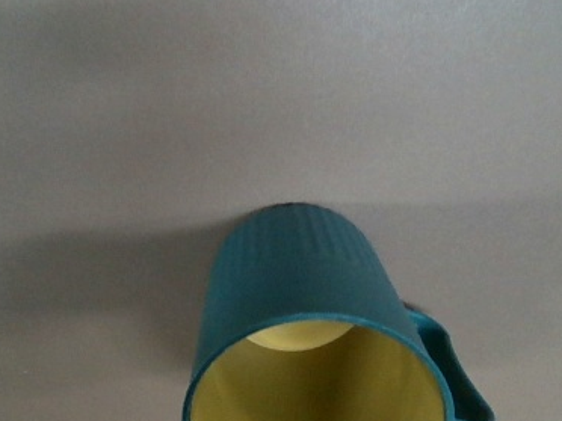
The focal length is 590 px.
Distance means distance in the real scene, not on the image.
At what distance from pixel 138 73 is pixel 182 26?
2.5 cm

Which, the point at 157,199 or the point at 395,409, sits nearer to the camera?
the point at 395,409

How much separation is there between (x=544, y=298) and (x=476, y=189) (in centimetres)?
6.6

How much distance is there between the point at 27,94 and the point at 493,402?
0.262 metres

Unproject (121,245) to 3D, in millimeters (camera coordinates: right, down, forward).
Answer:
(-71, 16, 257)

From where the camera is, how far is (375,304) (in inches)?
7.43

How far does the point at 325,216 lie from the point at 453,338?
9.5 centimetres

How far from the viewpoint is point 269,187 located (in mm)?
250

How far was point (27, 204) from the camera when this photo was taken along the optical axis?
0.813 ft

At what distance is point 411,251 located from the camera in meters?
0.263

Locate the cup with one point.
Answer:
(318, 379)

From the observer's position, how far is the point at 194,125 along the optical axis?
238 millimetres

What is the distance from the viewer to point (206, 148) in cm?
24.2

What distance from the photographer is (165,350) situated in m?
0.279

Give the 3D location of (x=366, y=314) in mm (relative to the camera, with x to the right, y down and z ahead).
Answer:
(25, 31, 177)

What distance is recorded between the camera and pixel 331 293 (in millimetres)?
185

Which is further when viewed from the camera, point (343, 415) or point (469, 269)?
point (469, 269)

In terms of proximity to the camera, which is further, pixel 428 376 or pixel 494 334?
pixel 494 334
